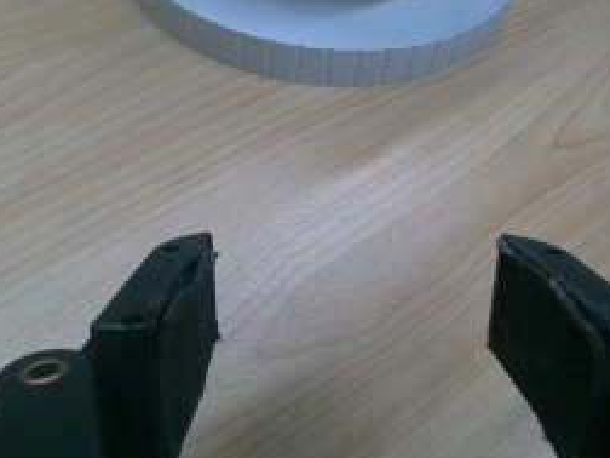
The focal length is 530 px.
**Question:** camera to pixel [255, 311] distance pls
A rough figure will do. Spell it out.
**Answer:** fourteen centimetres

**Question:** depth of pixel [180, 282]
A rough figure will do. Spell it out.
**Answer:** eight centimetres

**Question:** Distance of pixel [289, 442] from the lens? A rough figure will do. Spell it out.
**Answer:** twelve centimetres

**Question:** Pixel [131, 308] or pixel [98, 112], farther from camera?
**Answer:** pixel [98, 112]

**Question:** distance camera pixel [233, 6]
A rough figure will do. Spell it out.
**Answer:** nineteen centimetres

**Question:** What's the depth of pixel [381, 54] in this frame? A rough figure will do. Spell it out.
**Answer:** nineteen centimetres

